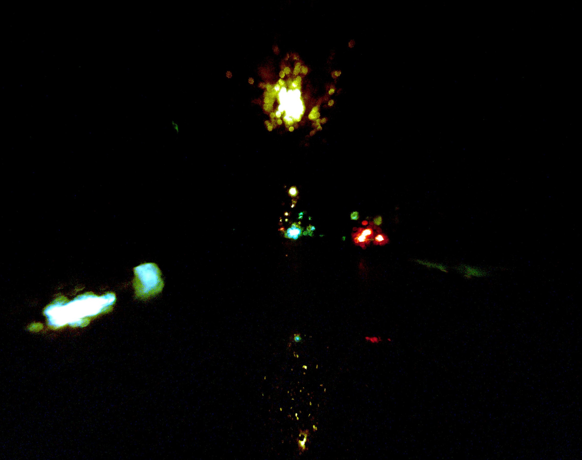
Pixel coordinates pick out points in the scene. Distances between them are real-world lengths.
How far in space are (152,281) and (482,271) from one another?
729 cm

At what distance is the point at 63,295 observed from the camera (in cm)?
249

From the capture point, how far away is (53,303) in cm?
227

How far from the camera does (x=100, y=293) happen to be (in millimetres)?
2829

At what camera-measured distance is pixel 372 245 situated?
1319 centimetres

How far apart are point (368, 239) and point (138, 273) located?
12.3 metres

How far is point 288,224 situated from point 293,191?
22.8 feet

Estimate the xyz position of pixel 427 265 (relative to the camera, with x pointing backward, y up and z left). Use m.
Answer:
(-6.51, -1.07, -4.30)

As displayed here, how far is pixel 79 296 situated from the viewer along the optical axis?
2.55 m

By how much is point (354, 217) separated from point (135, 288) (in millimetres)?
23522

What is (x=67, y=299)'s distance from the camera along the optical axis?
2.40m

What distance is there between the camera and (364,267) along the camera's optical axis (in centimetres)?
873

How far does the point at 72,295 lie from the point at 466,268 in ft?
25.7

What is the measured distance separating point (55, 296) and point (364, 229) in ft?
78.3

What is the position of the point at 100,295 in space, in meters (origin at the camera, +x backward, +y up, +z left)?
(-2.73, -0.84, 2.56)

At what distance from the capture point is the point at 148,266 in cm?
395

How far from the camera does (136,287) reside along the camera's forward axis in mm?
4000

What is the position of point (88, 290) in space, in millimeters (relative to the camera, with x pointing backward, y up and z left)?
(-2798, -793, 2785)
